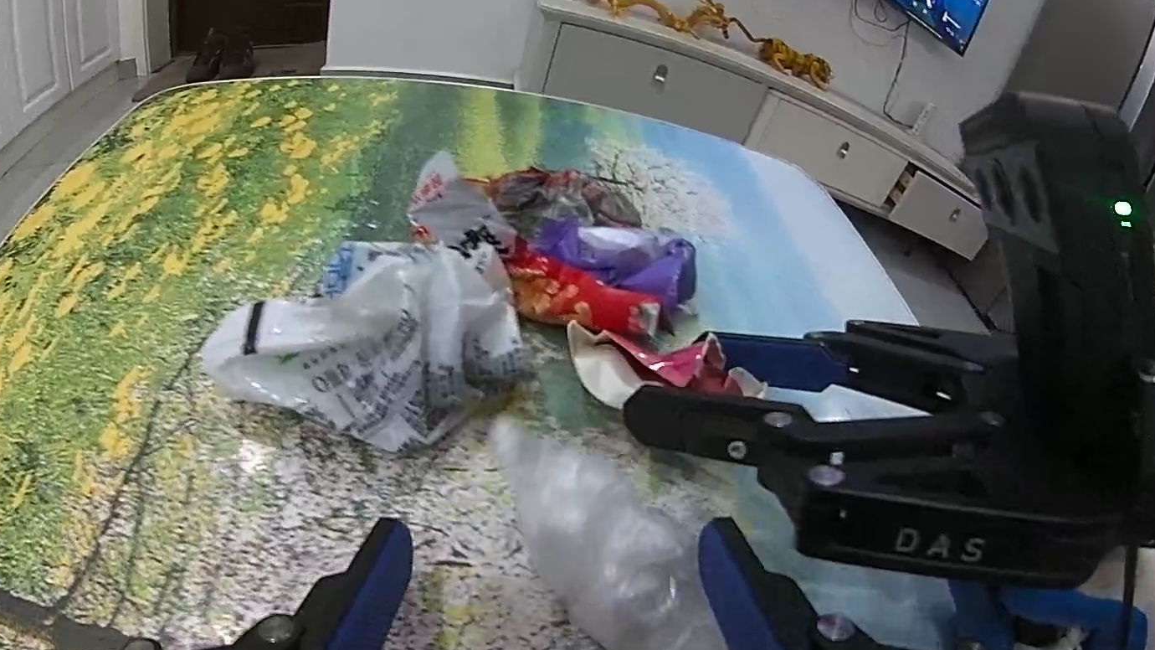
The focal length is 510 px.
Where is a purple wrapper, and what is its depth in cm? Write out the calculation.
Pixel: (632, 251)
Edges: (558, 219), (695, 286)
Size in the image = √((695 - 558)² + (286 - 219)²) = 153 px
True size ≈ 6.0 cm
Distance = focal length × true size / size in the image = 510 × 6.0 / 153 = 20.0 cm
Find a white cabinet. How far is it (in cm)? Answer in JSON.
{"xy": [690, 74], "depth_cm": 108.8}
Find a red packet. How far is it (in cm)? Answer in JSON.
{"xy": [582, 296], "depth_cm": 17.4}
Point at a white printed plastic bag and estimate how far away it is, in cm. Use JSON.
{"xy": [380, 360], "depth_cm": 13.0}
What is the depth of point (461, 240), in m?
0.187
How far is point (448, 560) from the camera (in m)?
0.131
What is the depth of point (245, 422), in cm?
13.9
